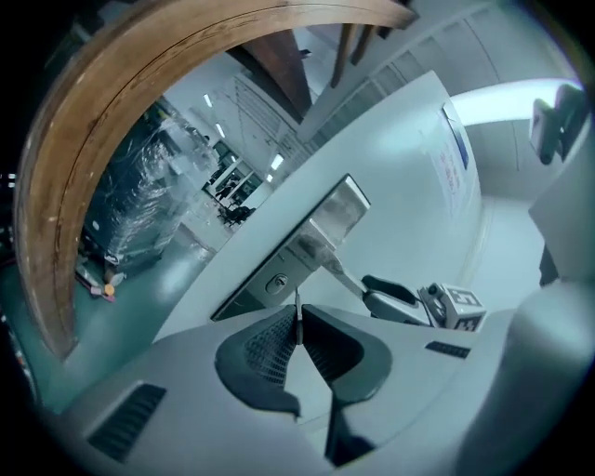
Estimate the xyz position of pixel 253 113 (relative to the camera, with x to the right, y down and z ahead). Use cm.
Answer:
(-91.5, -256.0, 225.8)

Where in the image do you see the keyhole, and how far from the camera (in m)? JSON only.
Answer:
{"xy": [277, 280], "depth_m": 0.212}

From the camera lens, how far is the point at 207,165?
733mm

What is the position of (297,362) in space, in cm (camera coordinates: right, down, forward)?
(-0.2, 29.8, 27.3)

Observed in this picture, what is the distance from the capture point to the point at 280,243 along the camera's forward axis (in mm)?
209

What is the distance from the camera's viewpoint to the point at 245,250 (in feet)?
0.651

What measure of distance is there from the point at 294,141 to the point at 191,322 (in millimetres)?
2917

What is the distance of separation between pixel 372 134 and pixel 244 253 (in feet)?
1.041

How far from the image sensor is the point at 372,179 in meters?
0.233

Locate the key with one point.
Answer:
[297, 304]

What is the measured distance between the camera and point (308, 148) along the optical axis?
2.258 metres

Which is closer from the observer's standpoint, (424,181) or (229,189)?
(424,181)

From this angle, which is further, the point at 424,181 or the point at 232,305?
the point at 424,181

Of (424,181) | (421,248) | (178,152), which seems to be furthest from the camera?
(178,152)

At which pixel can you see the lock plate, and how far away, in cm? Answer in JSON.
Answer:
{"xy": [328, 223], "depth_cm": 21.7}

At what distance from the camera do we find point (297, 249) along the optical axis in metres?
0.213

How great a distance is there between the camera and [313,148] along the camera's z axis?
2.164 meters

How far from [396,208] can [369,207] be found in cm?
8.1

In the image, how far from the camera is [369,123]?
0.212 metres

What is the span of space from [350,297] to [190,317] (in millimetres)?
310
